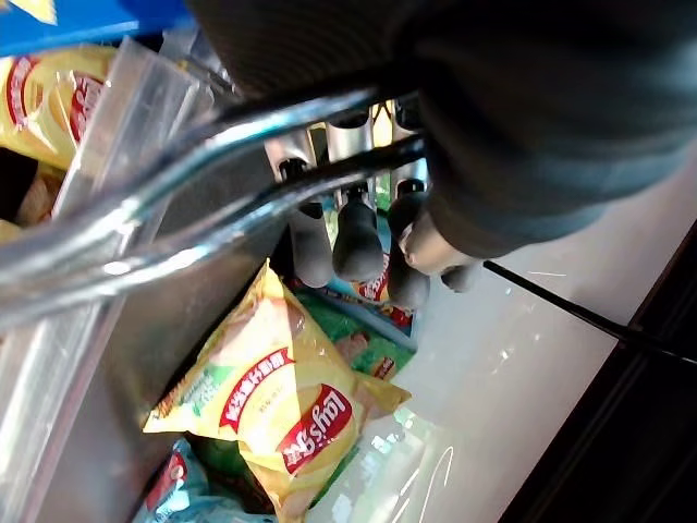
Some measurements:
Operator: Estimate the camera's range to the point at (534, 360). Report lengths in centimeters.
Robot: approx. 43.4 cm
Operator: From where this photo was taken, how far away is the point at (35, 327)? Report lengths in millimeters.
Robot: approx. 190 mm
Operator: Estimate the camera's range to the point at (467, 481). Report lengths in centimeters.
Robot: approx. 45.2 cm
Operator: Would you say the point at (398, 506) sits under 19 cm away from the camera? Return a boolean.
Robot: false
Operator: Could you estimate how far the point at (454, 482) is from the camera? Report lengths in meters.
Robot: approx. 0.456 m
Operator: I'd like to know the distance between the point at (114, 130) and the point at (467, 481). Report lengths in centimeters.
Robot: approx. 51.7 cm
